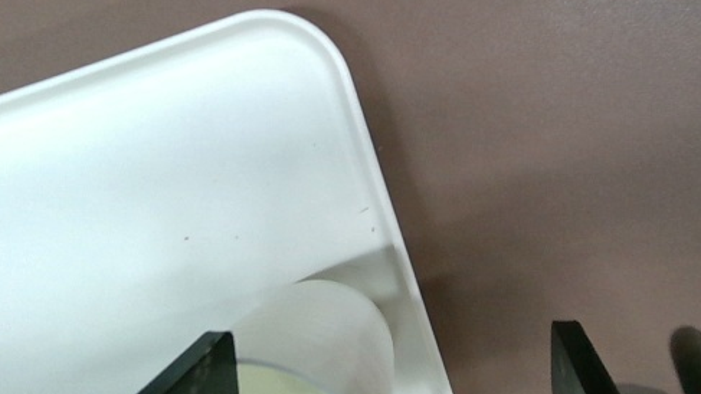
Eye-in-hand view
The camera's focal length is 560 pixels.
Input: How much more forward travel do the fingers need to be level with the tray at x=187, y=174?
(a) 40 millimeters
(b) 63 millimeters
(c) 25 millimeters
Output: (b)
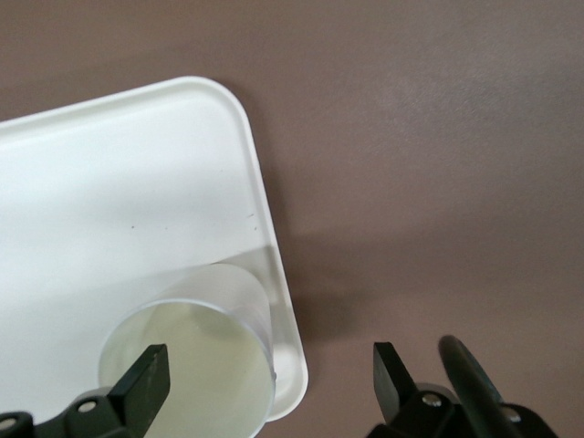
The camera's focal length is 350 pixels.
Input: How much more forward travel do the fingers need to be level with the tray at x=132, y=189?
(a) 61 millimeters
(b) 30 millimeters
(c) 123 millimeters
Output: (a)
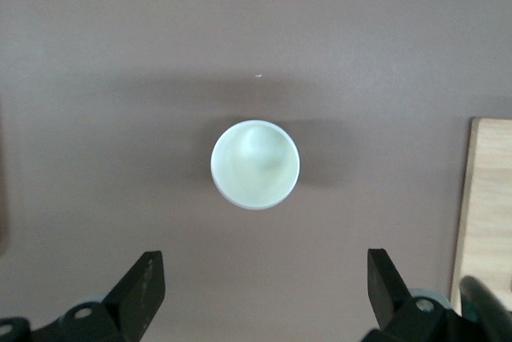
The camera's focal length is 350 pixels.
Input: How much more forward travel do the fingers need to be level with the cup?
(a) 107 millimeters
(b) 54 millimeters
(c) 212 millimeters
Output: (c)
